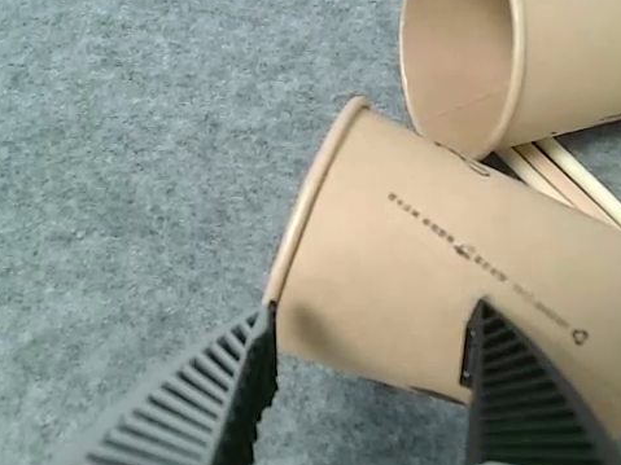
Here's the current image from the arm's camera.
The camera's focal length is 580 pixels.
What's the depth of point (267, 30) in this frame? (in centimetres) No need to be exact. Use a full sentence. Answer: From the lens, point (267, 30) is about 24 centimetres away.
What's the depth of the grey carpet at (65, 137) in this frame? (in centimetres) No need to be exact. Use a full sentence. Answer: From the lens, the grey carpet at (65, 137) is about 22 centimetres away.
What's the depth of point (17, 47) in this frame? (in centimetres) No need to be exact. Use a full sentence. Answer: From the lens, point (17, 47) is about 25 centimetres away.
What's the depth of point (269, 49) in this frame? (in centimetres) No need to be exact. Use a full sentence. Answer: From the lens, point (269, 49) is about 24 centimetres away.
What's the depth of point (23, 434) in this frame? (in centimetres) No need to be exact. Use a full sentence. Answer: From the lens, point (23, 434) is about 17 centimetres away.
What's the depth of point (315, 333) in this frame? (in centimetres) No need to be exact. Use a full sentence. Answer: From the lens, point (315, 333) is about 13 centimetres away.
